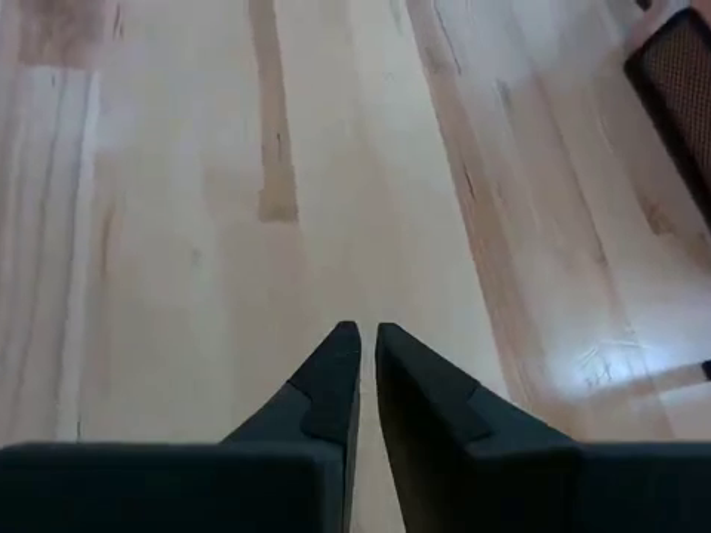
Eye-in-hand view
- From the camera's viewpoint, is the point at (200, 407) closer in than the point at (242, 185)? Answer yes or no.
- Yes.
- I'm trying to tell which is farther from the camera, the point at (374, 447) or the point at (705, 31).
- The point at (705, 31).
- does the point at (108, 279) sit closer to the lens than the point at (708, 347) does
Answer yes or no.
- Yes.
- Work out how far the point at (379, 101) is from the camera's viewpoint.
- Around 28.1 cm.
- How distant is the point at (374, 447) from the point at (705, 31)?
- Around 34.3 cm.
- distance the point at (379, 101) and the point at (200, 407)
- Around 19.4 cm.
